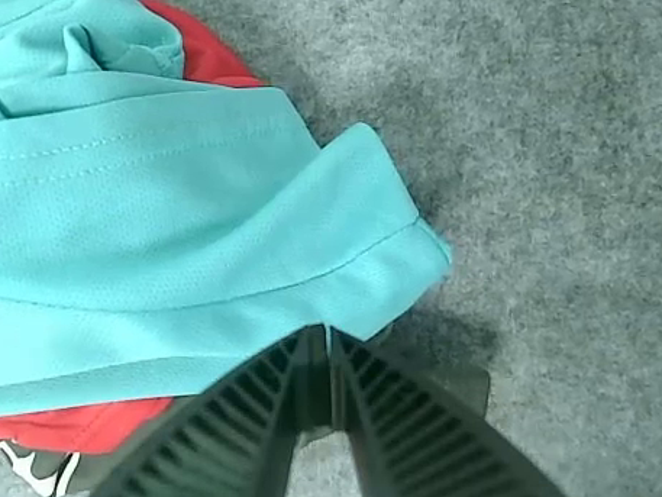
Q1. depth of pixel <380, 239>
In metres, please. A rough figure will do. Tell me briefly.
A1. Around 0.21 m.

Q2. depth of pixel <396, 196>
In metres, please. A rough figure will do. Tell me briefly.
A2. Around 0.21 m.

Q3. depth of pixel <640, 449>
In metres, please. A rough figure will do. Tell me briefly.
A3. Around 0.26 m.

Q4. depth of pixel <584, 265>
In metres, please. A rough figure will do. Tell me briefly.
A4. Around 0.25 m.

